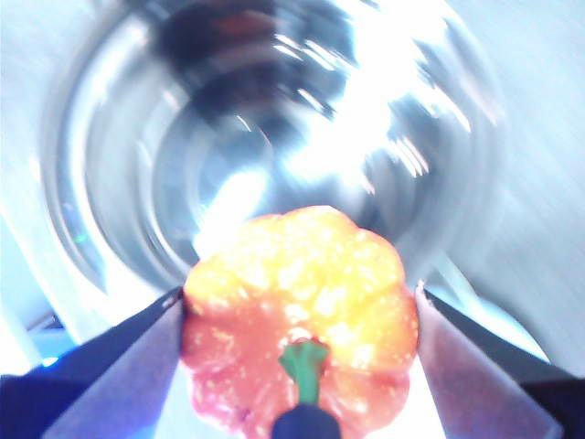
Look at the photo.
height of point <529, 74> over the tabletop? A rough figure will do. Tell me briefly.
Point <529, 74> is 0 mm above the tabletop.
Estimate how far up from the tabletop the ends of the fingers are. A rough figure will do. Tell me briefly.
To bring its tips level with the tabletop, the hand must descend 207 mm.
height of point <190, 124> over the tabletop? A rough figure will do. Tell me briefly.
Measured up from the tabletop, point <190, 124> is at 42 mm.
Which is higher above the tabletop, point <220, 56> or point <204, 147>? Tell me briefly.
Of point <220, 56> and point <204, 147>, point <220, 56> is higher.
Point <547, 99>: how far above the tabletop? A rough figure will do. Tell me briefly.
Measured up from the tabletop, point <547, 99> is at 0 mm.
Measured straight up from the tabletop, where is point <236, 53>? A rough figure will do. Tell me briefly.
Relative to the tabletop, the height of point <236, 53> is 66 mm.
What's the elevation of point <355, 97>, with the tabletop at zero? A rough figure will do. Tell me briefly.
Measured up from the tabletop, point <355, 97> is at 32 mm.
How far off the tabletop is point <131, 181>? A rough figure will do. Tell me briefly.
Measured up from the tabletop, point <131, 181> is at 60 mm.
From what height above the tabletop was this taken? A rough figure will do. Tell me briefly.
The camera is 342 mm above the tabletop.
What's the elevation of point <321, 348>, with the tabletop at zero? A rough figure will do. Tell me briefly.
Relative to the tabletop, the height of point <321, 348> is 233 mm.
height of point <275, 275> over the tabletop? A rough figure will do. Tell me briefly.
Relative to the tabletop, the height of point <275, 275> is 231 mm.
